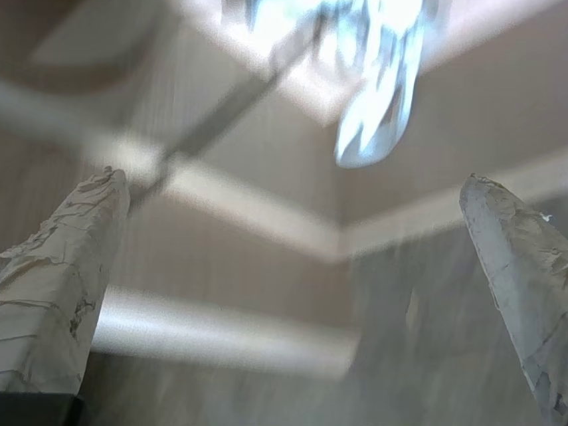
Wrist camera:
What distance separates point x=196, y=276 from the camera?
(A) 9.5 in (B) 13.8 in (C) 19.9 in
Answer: A
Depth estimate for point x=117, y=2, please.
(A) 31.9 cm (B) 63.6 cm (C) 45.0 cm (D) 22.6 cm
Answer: D
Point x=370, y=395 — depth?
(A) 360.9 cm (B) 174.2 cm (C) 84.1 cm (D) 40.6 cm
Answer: D
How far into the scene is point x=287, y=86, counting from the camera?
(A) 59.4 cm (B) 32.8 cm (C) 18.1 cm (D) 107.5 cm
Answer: B
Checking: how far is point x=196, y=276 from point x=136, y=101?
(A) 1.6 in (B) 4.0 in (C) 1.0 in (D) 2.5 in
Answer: B
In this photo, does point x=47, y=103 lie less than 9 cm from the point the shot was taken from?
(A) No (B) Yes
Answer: A
